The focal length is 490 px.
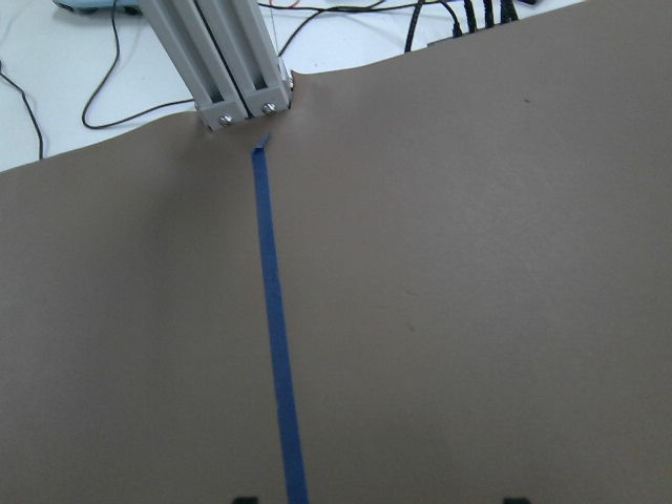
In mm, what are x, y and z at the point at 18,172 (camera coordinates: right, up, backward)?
(-259, 63, -393)

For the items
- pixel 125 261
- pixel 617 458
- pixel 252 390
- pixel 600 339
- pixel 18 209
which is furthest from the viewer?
pixel 18 209

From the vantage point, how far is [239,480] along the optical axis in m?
0.24

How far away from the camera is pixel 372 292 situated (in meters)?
0.28

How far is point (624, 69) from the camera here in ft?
1.05

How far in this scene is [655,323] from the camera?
0.24 m

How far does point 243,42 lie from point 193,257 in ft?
0.47

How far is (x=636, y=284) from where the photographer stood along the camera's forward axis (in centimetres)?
24.9

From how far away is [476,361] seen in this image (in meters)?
0.25

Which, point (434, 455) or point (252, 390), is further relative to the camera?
point (252, 390)

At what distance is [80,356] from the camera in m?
0.30

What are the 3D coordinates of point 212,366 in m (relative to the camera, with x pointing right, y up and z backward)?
(-0.071, -0.066, -0.275)

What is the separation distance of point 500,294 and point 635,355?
0.224 ft

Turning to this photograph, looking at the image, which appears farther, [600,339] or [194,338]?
[194,338]

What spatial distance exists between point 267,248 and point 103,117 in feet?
1.28

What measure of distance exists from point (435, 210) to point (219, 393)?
164mm

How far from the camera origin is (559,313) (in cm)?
25.0

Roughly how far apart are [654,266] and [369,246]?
15.2 cm

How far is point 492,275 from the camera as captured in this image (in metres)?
0.27

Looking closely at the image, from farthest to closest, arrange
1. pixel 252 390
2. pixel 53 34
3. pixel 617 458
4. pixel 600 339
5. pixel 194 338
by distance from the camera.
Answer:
1. pixel 53 34
2. pixel 194 338
3. pixel 252 390
4. pixel 600 339
5. pixel 617 458

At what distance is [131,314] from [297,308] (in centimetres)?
10.8

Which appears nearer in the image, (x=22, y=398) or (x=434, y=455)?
(x=434, y=455)

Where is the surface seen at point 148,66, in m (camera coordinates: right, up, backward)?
(-0.236, 0.230, -0.608)
